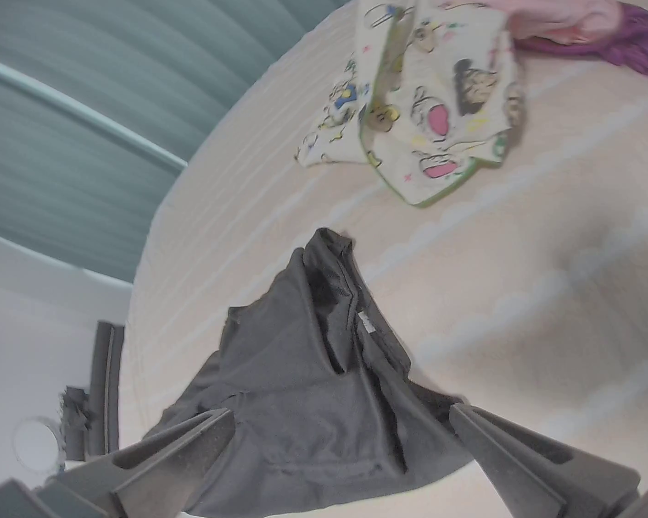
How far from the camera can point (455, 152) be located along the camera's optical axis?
0.175m

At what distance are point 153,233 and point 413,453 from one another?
1.379m

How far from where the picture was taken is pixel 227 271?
1.177 ft

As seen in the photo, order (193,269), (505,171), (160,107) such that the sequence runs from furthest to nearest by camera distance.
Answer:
(160,107) → (193,269) → (505,171)

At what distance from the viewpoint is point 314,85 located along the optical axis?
1.459ft

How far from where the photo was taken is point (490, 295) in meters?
0.130

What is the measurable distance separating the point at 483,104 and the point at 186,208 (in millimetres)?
815

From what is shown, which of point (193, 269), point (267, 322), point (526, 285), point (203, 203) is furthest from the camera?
point (203, 203)

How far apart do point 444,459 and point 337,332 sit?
0.366ft

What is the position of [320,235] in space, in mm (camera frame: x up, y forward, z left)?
(21, 210, 3)

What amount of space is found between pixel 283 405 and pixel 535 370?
0.192 meters

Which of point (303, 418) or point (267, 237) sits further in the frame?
point (267, 237)

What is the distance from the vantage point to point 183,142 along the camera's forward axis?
132.8 centimetres

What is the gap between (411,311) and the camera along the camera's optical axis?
16.0 centimetres

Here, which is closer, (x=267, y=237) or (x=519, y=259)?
(x=519, y=259)

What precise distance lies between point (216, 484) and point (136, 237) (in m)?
2.193

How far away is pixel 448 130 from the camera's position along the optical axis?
7.08 inches

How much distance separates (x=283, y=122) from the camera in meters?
0.452

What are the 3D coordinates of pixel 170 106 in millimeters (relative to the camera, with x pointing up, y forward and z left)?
(903, 1136, 877)

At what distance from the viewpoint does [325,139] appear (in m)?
0.271

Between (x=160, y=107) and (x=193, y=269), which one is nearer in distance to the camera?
(x=193, y=269)

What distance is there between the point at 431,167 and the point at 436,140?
0.030 meters

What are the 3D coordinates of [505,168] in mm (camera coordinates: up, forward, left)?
(74, 151, -137)
